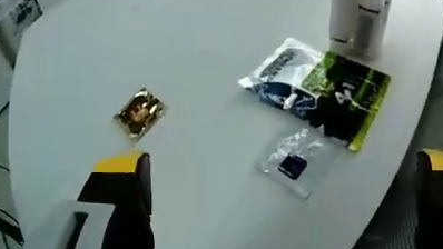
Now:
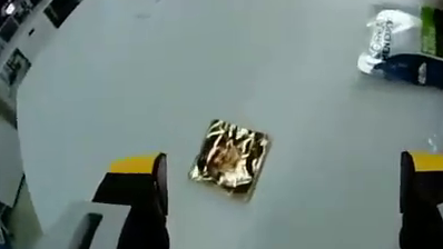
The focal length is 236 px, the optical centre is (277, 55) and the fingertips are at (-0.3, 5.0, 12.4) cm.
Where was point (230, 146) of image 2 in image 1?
[144, 107]
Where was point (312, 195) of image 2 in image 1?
[171, 153]
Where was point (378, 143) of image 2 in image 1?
[224, 143]
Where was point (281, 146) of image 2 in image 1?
[170, 116]
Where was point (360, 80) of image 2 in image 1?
[242, 94]
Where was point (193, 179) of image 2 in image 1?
[114, 120]
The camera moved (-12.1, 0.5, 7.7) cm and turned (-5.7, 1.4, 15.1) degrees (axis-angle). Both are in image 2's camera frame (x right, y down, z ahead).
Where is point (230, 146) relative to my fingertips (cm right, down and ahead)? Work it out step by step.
In image 1: (144, 107)
Lens distortion: too large to triangulate
Depth ≈ 19.9 cm
Right of the camera ≈ -4.3 cm
Down from the camera ≈ 8.3 cm
Offset = (right, down, depth) − fingertips = (-4.3, 8.3, 19.9) − (-0.3, 5.0, 12.4) = (-4.0, 3.3, 7.5) cm
If I closed now, would that point be between the fingertips? no
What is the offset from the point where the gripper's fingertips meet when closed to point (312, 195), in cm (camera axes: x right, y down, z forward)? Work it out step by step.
In image 1: (171, 153)
Lens distortion: too large to triangulate
Depth ≈ 15.7 cm
Right of the camera ≈ 2.7 cm
Down from the camera ≈ 10.7 cm
Offset = (right, down, depth) − fingertips = (2.7, 10.7, 15.7) − (-0.3, 5.0, 12.4) = (3.0, 5.7, 3.3) cm
If I closed now, would that point be between the fingertips? no
